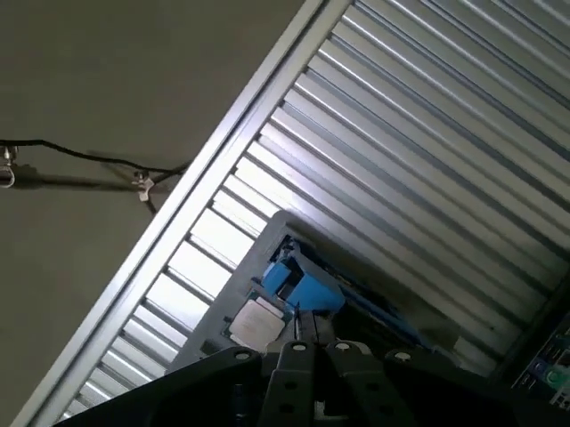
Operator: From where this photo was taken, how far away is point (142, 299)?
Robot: Around 34.8cm.
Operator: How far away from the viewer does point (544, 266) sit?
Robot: Around 33.9cm.
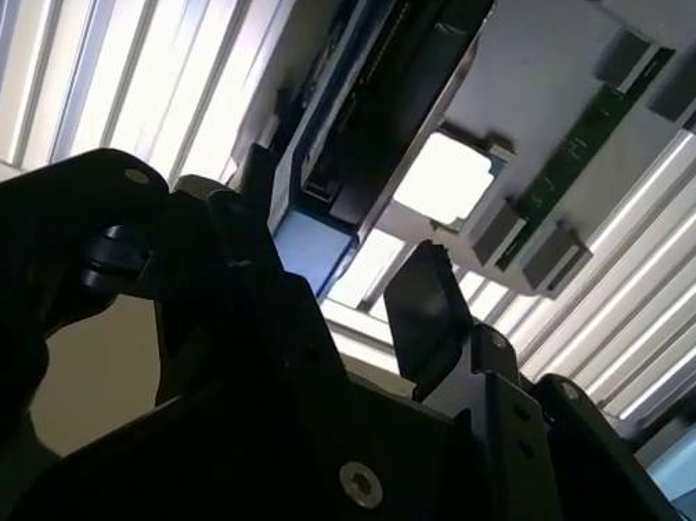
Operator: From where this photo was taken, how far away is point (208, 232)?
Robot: Around 10.0cm.
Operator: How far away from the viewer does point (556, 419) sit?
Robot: Around 10.7cm.
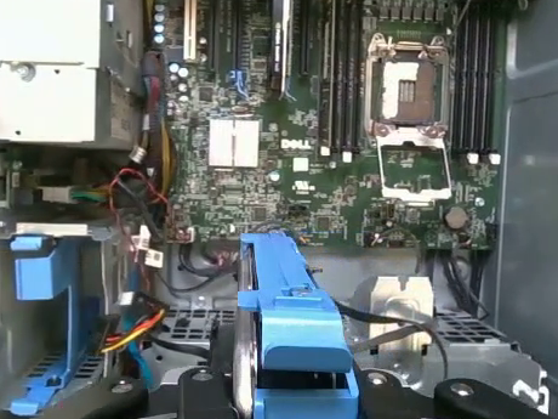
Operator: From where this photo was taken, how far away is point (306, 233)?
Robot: Around 44.4cm.
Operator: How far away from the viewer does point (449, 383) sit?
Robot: Around 10.7cm.
